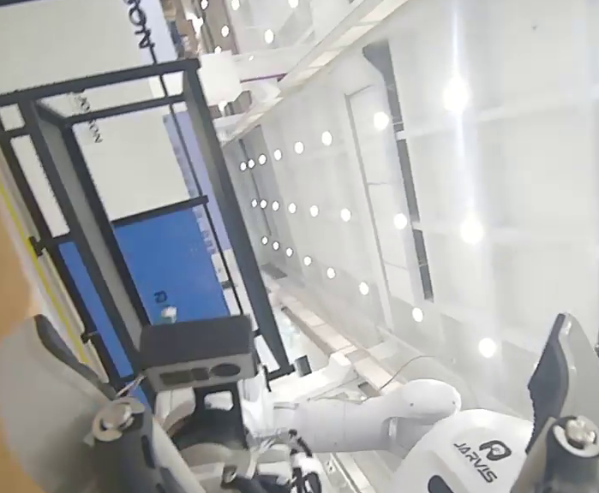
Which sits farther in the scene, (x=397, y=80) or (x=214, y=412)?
(x=397, y=80)

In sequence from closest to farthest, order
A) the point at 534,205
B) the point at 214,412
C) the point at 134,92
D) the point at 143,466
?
the point at 143,466 < the point at 214,412 < the point at 134,92 < the point at 534,205

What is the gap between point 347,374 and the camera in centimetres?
627.8

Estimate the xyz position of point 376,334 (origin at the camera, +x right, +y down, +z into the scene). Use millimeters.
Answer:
(1285, 1468, 6730)

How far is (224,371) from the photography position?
250mm

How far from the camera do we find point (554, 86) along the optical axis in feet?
12.538

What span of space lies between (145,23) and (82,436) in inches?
126.26

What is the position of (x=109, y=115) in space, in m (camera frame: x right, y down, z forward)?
(-0.531, -0.366, 1.270)

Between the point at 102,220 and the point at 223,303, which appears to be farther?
the point at 223,303

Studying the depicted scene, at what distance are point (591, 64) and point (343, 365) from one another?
195.12 inches

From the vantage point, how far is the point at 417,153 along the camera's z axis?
17.329ft

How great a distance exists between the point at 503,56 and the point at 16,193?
4.402 meters

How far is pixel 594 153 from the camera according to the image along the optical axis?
11.913 feet

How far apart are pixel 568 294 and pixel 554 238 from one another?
63.5 centimetres

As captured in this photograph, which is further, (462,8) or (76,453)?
(462,8)

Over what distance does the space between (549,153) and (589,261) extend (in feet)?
3.876

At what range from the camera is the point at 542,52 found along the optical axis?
385.3 cm

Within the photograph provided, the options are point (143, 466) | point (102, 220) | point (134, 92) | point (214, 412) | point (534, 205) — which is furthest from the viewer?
point (534, 205)

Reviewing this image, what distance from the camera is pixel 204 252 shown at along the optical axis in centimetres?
308.8

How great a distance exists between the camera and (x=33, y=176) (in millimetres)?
2836

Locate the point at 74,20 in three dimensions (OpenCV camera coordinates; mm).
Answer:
(-1326, -1330, 2707)

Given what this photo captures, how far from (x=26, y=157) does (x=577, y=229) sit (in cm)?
465.2

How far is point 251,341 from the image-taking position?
0.817 ft
